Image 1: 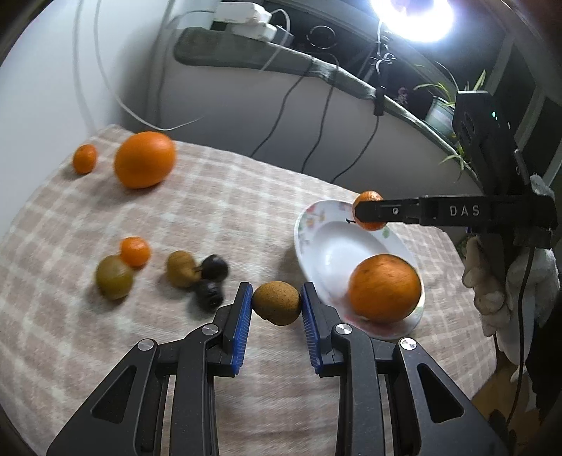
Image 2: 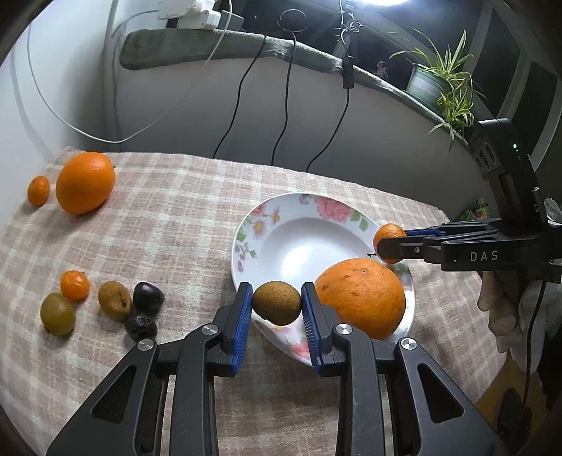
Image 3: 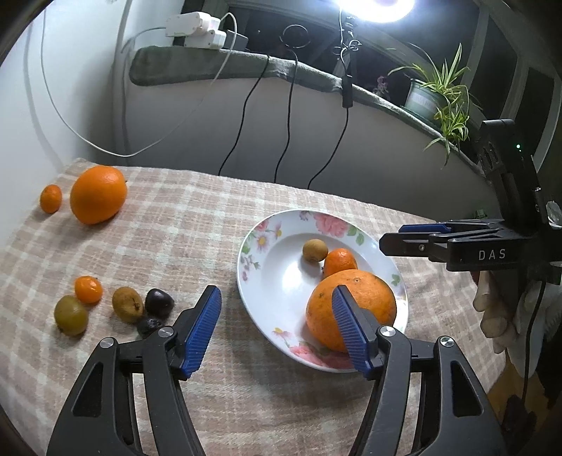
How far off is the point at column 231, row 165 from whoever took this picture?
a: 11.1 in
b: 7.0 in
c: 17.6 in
c

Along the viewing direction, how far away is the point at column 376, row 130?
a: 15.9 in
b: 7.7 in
a

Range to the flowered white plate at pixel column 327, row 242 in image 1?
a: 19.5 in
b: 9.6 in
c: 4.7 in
b

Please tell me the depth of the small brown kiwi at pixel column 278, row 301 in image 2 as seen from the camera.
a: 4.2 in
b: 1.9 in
a

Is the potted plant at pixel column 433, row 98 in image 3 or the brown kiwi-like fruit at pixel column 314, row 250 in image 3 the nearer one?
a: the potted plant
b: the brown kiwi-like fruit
b

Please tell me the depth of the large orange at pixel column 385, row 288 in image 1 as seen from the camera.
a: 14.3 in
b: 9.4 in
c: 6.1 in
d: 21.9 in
c

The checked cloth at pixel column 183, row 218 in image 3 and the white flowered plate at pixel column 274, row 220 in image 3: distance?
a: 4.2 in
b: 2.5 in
a

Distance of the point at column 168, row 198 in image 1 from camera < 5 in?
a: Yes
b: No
b

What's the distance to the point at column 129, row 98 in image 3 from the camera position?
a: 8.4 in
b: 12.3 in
b

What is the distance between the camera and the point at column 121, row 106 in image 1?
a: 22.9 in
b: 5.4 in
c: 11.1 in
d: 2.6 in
c

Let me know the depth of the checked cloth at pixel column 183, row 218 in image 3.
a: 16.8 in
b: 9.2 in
b

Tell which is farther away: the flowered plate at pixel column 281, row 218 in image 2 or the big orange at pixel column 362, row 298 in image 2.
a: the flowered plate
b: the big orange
a

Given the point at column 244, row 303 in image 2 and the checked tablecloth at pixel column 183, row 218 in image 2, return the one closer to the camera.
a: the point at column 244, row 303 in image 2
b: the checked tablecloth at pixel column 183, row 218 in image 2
a

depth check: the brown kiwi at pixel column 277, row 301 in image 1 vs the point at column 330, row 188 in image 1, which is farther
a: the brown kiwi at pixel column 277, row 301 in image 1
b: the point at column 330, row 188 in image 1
b

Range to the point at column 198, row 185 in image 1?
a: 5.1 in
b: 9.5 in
b

